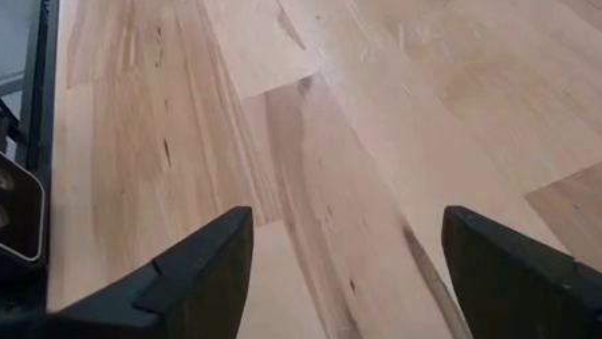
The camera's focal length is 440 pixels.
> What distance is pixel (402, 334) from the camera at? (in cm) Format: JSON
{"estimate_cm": 14.2}
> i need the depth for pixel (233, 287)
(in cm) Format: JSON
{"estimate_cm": 8.7}
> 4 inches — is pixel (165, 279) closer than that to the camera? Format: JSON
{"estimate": true}
